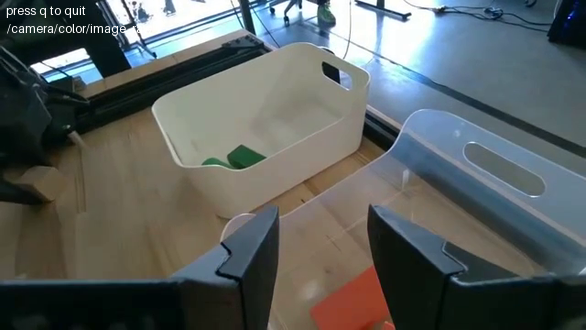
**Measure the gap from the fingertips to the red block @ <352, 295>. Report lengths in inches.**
4.8

